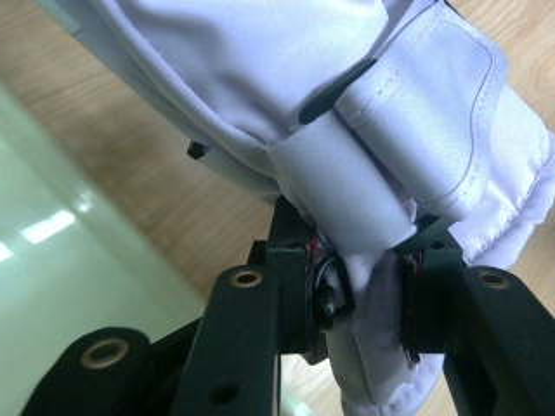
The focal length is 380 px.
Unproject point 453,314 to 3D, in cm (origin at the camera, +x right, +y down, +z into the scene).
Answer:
(3.7, 2.2, 7.5)

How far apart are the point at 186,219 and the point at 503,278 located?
18.7 centimetres

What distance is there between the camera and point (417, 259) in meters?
0.078

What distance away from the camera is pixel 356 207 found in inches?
2.98

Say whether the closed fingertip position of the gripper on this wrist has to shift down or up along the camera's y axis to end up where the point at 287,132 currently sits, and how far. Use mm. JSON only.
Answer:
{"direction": "up", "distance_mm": 24}

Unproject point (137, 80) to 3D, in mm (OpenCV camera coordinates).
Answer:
(-32, -29, 90)

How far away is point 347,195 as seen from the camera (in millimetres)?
75

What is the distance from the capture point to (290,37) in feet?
0.251

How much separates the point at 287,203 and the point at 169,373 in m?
0.047

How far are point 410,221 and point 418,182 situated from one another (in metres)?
0.010

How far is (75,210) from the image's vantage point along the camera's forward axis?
216mm

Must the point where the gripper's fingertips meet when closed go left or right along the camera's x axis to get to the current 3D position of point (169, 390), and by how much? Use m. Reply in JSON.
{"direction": "left", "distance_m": 0.038}

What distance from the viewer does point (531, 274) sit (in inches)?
10.92

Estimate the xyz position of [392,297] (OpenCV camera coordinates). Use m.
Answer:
(0.026, 0.020, 0.083)

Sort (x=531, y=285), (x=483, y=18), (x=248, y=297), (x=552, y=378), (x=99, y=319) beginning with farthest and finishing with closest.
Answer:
(x=483, y=18), (x=531, y=285), (x=99, y=319), (x=248, y=297), (x=552, y=378)

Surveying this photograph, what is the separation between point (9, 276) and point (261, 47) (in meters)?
0.190

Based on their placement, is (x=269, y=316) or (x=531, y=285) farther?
(x=531, y=285)

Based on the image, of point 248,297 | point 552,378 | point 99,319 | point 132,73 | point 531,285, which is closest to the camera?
point 552,378

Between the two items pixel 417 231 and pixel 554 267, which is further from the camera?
pixel 554 267

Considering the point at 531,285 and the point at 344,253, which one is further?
the point at 531,285

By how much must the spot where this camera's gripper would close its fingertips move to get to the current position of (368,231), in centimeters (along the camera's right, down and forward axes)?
(-0.1, -0.3, -3.5)

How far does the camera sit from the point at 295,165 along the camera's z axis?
2.97 inches

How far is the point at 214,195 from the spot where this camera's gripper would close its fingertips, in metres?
0.140

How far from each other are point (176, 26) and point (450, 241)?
0.071 metres

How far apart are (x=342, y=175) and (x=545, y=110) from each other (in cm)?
36.9

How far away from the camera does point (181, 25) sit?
0.075m

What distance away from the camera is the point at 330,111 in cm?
7.3
